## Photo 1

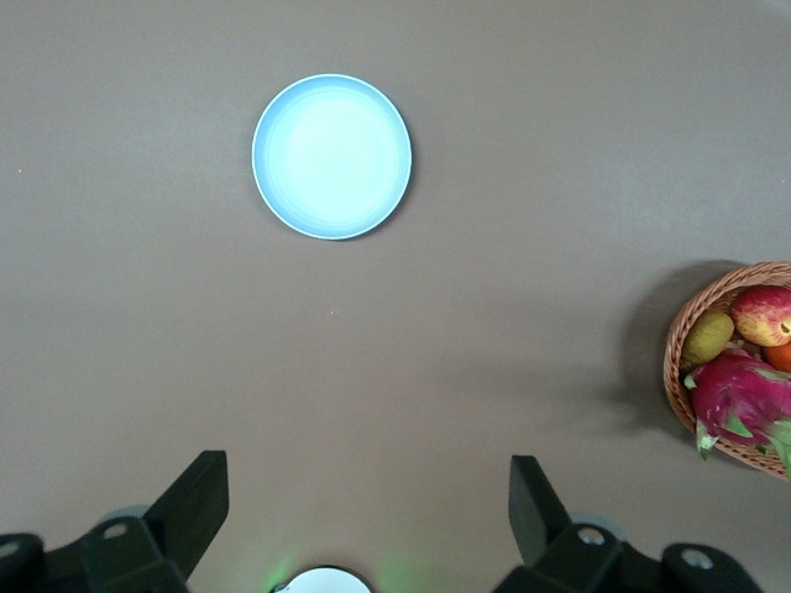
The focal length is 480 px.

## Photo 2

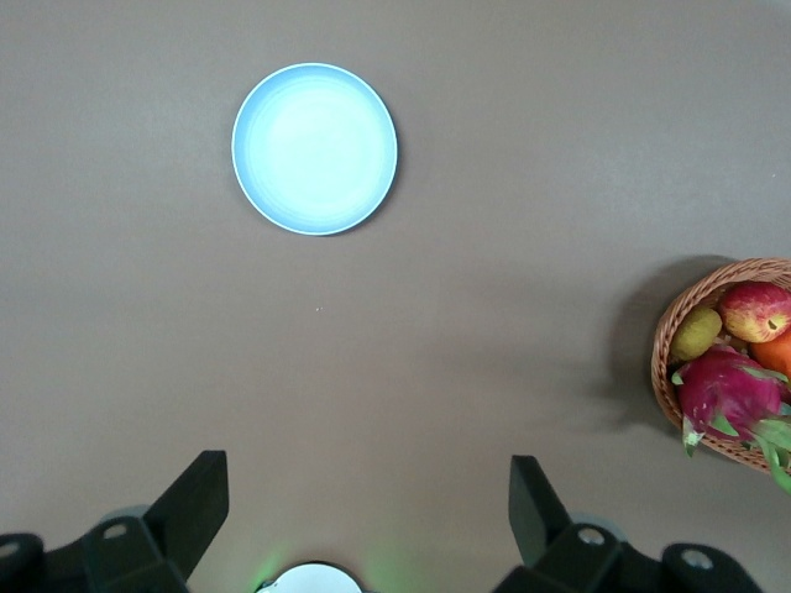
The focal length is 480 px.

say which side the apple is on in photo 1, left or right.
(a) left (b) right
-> b
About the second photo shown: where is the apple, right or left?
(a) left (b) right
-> b
